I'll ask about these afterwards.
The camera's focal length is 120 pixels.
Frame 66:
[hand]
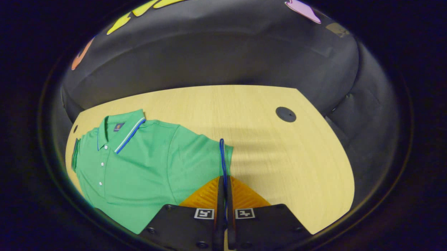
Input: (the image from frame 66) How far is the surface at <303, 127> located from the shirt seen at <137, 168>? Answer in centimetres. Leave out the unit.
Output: 34.2
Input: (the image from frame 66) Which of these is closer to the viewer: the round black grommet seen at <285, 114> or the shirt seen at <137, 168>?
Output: shirt
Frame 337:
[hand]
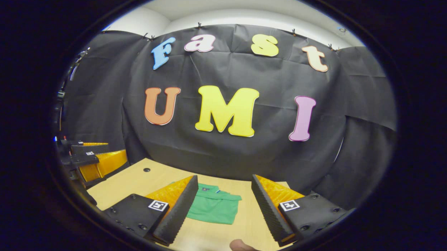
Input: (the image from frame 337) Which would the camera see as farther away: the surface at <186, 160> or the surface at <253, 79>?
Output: surface at <186, 160>
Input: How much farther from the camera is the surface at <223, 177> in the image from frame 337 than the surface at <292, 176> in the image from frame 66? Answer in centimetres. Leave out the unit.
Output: 58.5
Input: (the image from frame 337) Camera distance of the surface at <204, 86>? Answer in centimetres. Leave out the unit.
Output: 66.3
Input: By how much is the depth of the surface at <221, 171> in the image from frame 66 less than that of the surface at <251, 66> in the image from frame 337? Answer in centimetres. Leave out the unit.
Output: 46.3
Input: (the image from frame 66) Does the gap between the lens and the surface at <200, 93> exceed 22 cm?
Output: Yes
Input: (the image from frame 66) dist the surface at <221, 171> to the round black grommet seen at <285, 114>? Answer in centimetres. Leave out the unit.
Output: 20.6
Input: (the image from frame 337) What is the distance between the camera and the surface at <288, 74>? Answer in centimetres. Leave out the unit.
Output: 57.6
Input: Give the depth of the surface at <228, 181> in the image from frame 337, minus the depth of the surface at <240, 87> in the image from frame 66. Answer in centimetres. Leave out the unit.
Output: 35.8
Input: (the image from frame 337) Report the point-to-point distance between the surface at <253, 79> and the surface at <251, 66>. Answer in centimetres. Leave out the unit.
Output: 10.9
